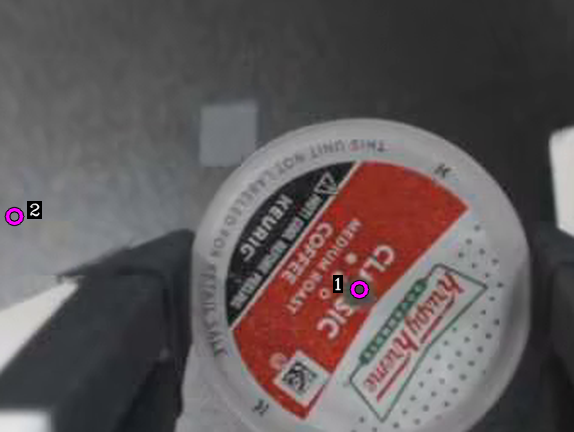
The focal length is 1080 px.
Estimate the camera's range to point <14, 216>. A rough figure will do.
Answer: 36 cm
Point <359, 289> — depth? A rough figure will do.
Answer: 12 cm
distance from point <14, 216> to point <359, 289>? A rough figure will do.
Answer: 26 cm
